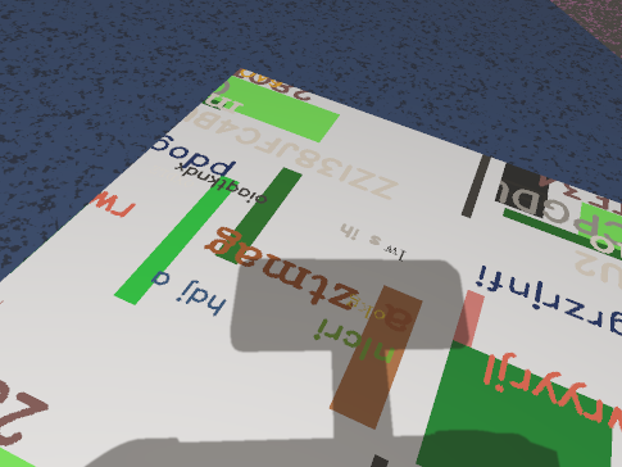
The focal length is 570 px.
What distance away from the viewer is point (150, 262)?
0.195 m

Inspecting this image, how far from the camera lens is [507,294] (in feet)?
0.678

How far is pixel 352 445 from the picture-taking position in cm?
15.9

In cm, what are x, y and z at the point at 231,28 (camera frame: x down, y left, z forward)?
(-11.5, 4.5, 31.9)

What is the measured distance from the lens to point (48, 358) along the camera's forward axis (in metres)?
0.165

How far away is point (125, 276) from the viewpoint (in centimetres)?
19.0

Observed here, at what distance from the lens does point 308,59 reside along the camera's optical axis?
1.005ft

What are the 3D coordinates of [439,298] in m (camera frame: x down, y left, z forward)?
(0.023, -0.046, 0.201)

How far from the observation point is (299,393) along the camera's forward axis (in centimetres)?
16.8

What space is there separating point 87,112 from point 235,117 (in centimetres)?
6.4

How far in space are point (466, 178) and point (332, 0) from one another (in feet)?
0.576

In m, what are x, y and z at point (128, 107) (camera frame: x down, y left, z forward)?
(-0.057, 0.082, 0.255)

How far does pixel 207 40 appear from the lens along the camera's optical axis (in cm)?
30.6

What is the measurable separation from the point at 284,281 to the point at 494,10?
28.6 centimetres

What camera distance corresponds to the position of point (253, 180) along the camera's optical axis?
232 millimetres
